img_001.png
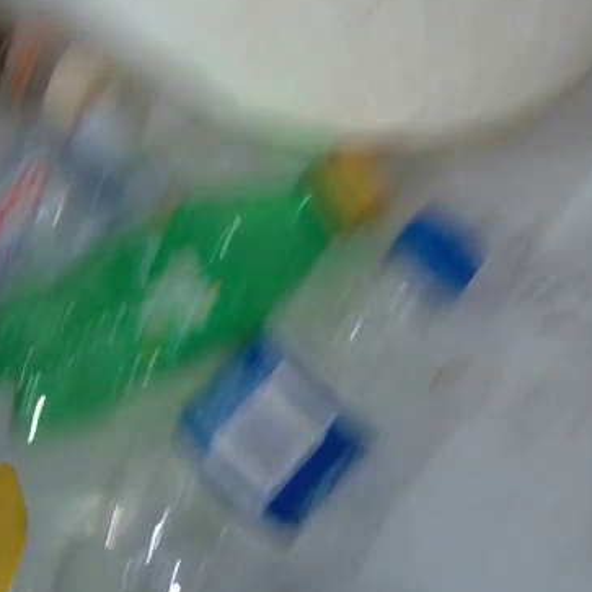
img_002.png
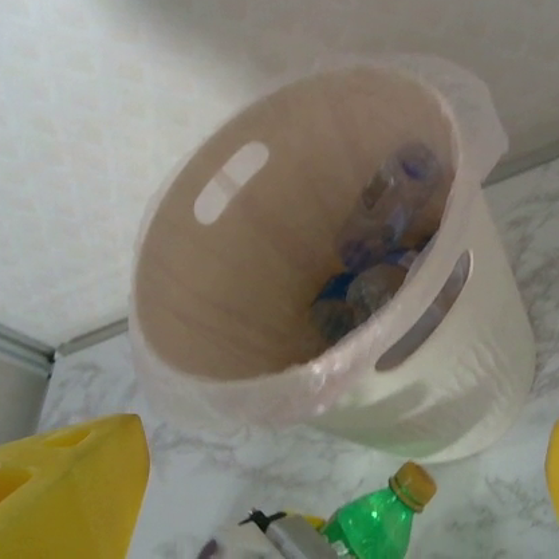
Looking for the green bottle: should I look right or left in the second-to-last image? Left.
